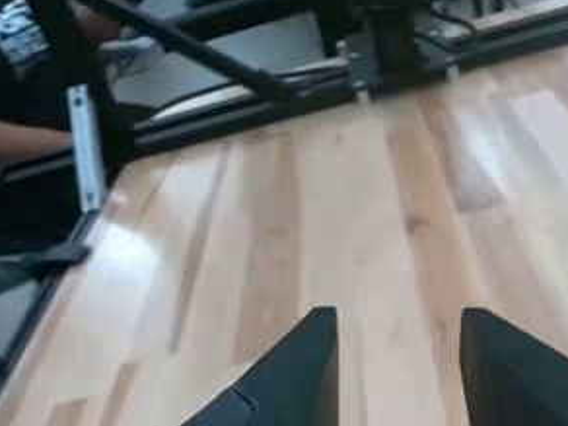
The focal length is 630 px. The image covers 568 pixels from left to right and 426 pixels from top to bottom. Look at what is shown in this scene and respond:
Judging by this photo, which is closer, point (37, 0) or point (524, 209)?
point (524, 209)

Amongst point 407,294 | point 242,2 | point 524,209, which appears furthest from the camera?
point 242,2

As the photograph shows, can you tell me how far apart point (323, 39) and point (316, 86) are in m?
0.448

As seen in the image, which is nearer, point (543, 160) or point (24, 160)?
point (543, 160)

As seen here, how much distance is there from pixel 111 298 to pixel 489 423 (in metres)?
0.498

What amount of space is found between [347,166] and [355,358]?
0.262 metres

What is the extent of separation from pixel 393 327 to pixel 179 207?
31.6 centimetres

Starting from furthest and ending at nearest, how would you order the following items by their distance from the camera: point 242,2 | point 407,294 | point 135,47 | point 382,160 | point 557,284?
point 242,2 > point 135,47 > point 382,160 > point 407,294 > point 557,284

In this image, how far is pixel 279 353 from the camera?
0.087 meters

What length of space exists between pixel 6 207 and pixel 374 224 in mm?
556

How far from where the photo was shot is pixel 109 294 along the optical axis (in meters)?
0.556

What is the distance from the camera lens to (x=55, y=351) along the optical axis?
511mm

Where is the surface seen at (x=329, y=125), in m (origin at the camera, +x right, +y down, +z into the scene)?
(0.054, -0.099, 0.718)

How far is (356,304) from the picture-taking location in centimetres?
44.0

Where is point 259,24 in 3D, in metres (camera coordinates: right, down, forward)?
(-0.041, -0.343, 1.162)

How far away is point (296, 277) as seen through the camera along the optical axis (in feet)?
1.609

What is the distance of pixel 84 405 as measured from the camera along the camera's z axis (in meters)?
0.444

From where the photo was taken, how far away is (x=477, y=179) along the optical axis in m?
0.524

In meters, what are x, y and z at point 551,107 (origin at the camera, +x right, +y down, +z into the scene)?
(0.260, -0.102, 0.591)

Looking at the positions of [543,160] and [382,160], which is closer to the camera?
[543,160]

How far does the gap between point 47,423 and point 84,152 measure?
0.367 m

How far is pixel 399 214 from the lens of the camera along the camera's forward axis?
1.700ft

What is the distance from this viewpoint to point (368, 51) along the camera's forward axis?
79.0 centimetres
